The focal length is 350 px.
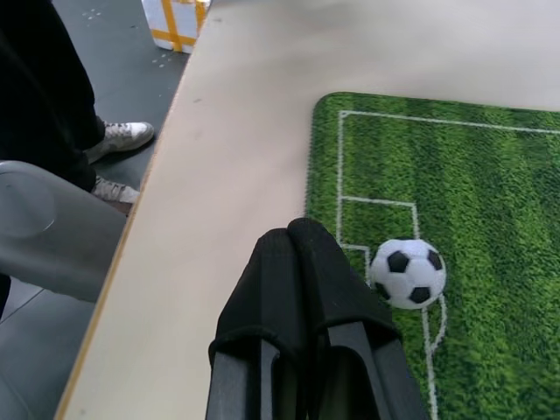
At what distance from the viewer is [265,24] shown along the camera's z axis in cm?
21.9

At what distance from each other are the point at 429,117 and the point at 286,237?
0.125 metres

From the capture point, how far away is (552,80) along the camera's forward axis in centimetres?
18.6

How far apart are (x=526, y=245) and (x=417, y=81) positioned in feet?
0.330

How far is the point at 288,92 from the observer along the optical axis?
184 millimetres

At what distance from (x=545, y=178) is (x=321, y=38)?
0.141 meters

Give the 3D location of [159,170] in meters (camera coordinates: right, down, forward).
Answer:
(-0.052, -0.018, 0.156)

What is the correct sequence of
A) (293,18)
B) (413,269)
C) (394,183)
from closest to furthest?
(413,269) → (394,183) → (293,18)

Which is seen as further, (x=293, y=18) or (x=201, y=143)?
(x=293, y=18)

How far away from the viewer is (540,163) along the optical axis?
0.157 m

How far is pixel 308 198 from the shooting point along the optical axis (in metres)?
0.148

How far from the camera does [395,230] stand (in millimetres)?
141

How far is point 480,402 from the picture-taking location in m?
0.110

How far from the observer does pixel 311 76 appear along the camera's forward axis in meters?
0.191

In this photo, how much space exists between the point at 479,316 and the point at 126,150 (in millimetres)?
1113

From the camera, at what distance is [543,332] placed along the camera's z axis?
0.120 meters

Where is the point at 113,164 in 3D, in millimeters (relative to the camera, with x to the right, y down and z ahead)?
(-494, -136, 1047)

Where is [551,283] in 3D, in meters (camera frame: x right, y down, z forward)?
(0.104, 0.028, 0.129)

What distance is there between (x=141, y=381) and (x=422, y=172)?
0.139 m

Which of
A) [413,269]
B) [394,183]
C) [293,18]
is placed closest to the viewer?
[413,269]

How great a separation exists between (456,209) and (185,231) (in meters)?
0.114

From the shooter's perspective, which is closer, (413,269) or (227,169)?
(413,269)

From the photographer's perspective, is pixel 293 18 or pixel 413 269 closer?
pixel 413 269
